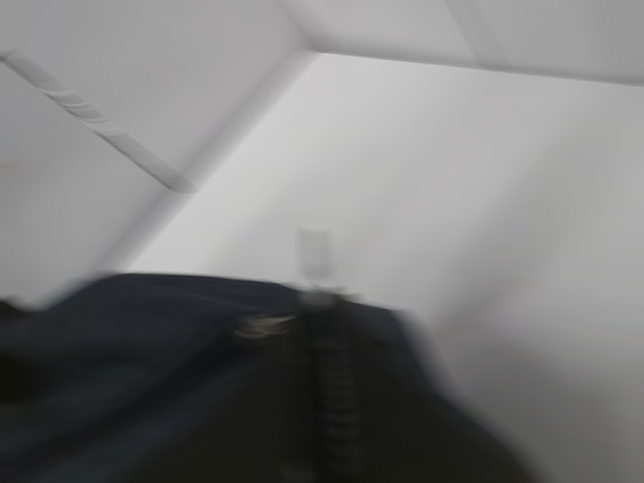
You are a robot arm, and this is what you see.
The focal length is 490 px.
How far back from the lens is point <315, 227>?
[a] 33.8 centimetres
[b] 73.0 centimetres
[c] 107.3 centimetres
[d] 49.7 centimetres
[d]
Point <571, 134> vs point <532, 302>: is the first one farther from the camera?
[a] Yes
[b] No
[a]
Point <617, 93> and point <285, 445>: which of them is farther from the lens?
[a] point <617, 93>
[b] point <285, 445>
[a]
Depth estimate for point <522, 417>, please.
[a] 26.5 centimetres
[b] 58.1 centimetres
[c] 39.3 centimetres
[a]
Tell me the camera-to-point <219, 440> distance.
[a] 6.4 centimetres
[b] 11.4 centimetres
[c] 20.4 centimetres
[a]
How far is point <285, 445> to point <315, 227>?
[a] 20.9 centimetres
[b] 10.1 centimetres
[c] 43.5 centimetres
[c]
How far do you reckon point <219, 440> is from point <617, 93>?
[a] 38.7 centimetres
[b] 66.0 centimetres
[a]
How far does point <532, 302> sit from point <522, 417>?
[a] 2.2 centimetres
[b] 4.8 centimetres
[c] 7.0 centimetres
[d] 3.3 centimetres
[c]
